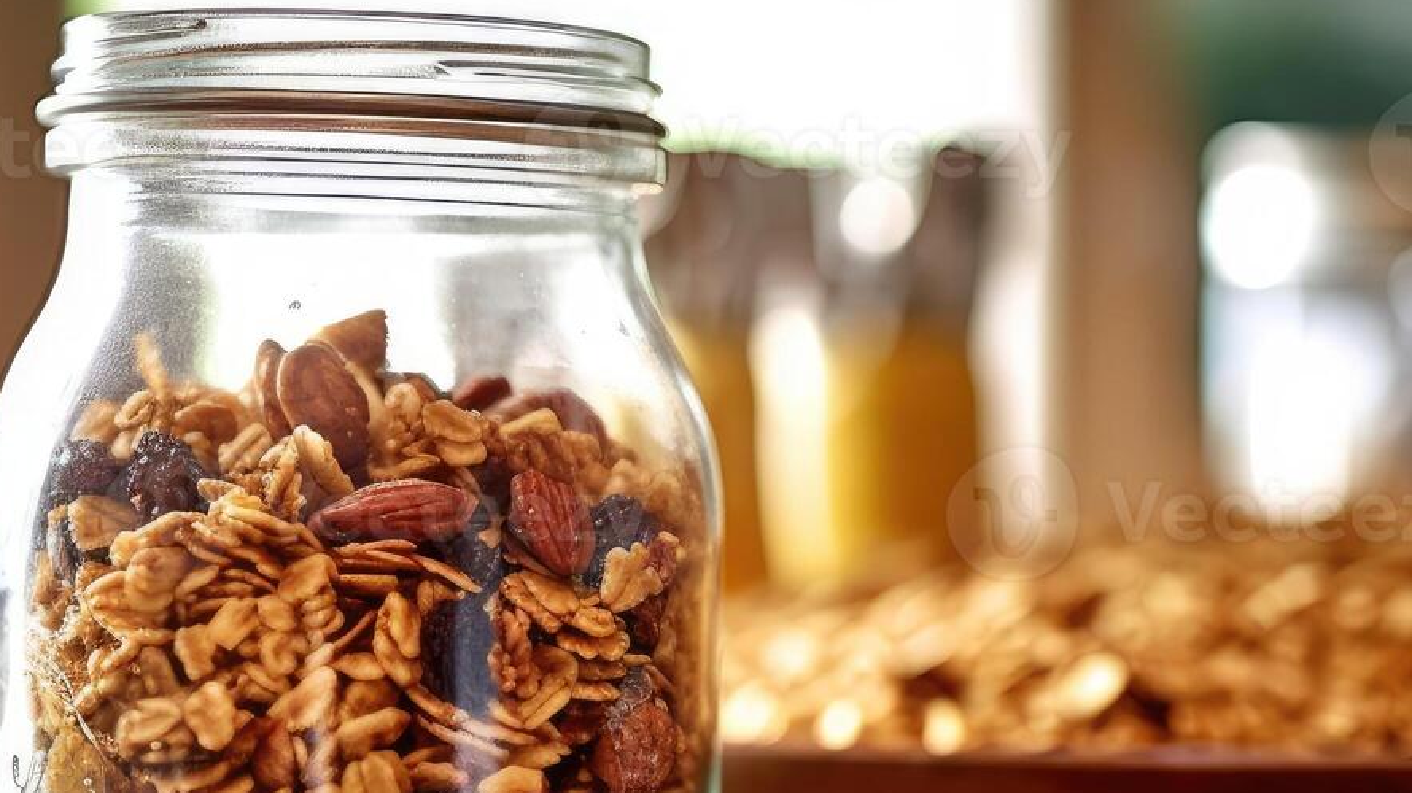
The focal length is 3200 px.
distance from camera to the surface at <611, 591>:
362 mm
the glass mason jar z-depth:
350 mm
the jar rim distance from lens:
366 mm
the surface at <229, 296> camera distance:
379 mm
